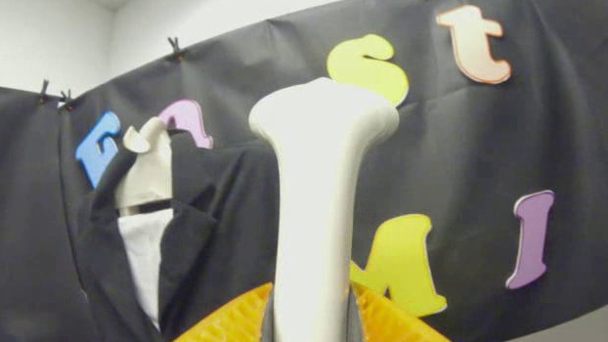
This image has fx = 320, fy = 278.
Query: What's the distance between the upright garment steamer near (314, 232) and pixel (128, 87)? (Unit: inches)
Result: 44.2
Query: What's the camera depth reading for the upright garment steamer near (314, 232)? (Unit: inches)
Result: 4.9
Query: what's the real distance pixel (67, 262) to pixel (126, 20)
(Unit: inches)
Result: 73.3
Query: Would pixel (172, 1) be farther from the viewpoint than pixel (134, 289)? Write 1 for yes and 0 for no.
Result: 1
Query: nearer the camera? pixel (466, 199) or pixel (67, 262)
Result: pixel (466, 199)
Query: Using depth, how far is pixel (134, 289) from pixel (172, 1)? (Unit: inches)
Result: 75.4
